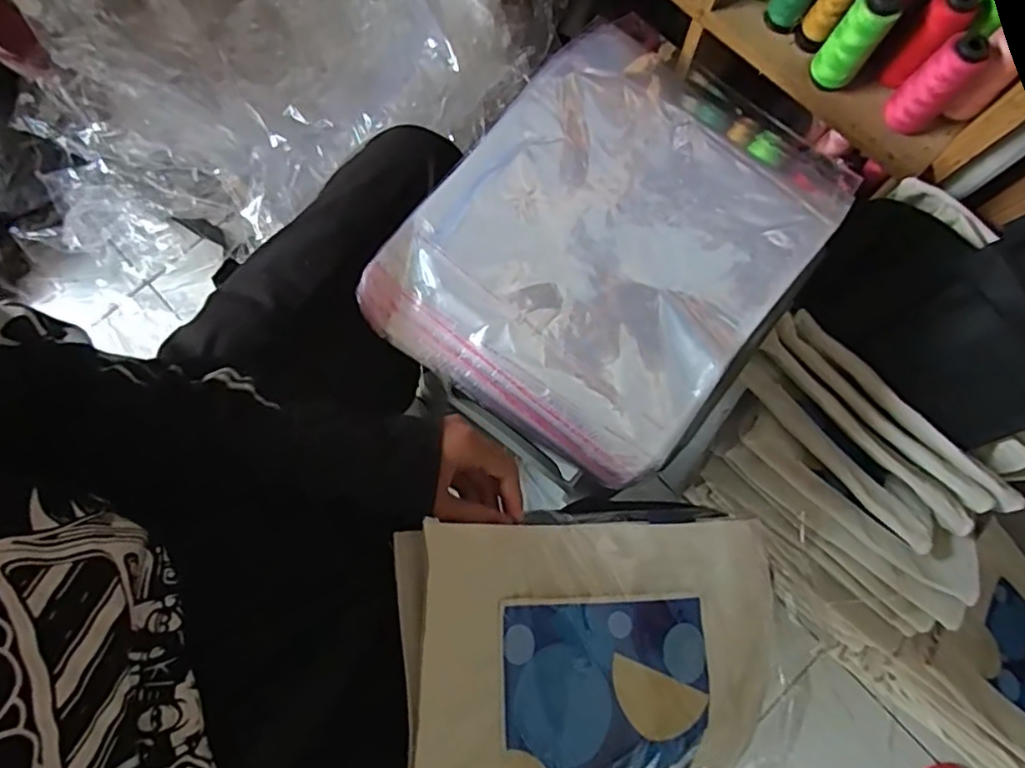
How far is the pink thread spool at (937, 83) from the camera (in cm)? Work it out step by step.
Endpoints: (983, 37), (890, 130)
Physical size ≈ 14.3 cm
Apparent size = sqrt((983 - 890)^2 + (130 - 37)^2) = 132 px
Focal length ≈ 590 px
Distance from the camera = focal length * physical size / apparent size = 590 * 14.3 / 132 = 63.9 cm
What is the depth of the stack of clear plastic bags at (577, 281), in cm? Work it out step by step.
Endpoints: (721, 84), (485, 407)
Physical size ≈ 34.5 cm
Apparent size = sqrt((721 - 485)^2 + (407 - 84)^2) = 400 px
Distance from the camera = focal length * physical size / apparent size = 590 * 34.5 / 400 = 50.9 cm
